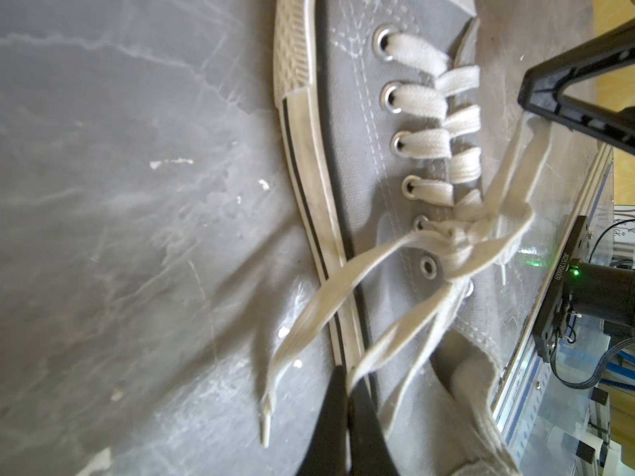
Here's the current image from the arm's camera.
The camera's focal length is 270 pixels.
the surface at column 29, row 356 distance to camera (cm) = 8
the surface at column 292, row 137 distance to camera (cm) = 10
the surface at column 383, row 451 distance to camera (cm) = 6
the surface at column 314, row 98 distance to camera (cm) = 9
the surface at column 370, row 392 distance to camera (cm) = 12
